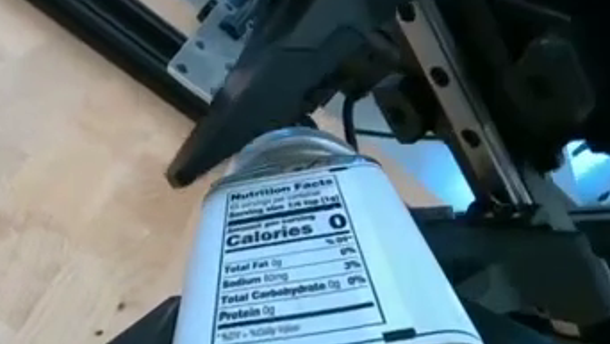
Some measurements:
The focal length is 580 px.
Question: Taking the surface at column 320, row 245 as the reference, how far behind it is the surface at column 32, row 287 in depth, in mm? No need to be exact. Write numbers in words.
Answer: one hundred fifty-seven millimetres

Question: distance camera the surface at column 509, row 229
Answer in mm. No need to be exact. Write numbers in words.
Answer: one hundred sixty-nine millimetres

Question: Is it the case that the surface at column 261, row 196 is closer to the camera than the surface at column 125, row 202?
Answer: yes

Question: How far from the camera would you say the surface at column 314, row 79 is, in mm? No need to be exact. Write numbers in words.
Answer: one hundred thirty-four millimetres

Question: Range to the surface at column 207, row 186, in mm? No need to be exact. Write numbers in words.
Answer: three hundred eighty-eight millimetres

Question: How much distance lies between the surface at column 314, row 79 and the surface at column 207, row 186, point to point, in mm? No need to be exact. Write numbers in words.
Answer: two hundred sixty-five millimetres

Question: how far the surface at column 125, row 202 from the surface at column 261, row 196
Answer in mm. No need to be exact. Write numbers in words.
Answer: two hundred thirty-seven millimetres

